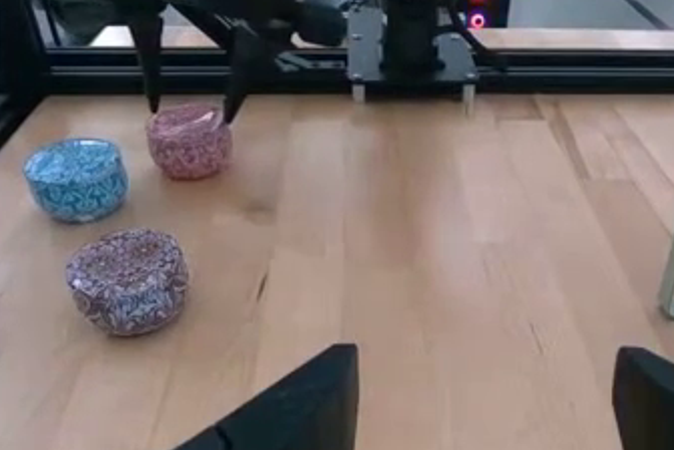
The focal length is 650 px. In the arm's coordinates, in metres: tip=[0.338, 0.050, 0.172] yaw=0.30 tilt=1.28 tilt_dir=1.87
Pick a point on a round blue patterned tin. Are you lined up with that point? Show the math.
Round blue patterned tin: pixel (77, 175)
Where the gripper would land if lowered straight down: below the image
Offset right in the image ≈ -0.248 m
Offset up in the image ≈ 0.306 m
Image right, in the arm's axes = (cos(yaw), sin(yaw)) = (cos(0.30), sin(0.30)) = (0.955, 0.296)
Image up, in the arm's axes = (-sin(yaw), cos(yaw)) = (-0.296, 0.955)
Move = offset right · image right + offset up · image up = -0.248 · (0.955, 0.296) + 0.306 · (-0.296, 0.955) = (-0.327, 0.219) m
New position = tip + move = (0.338, 0.050) + (-0.327, 0.219) = (0.011, 0.269) m
Distance to move = √((-0.327)² + 0.219²) = 0.394 m
Lined up (within 0.02 m)? 0.394 ≥ 0.02, so no
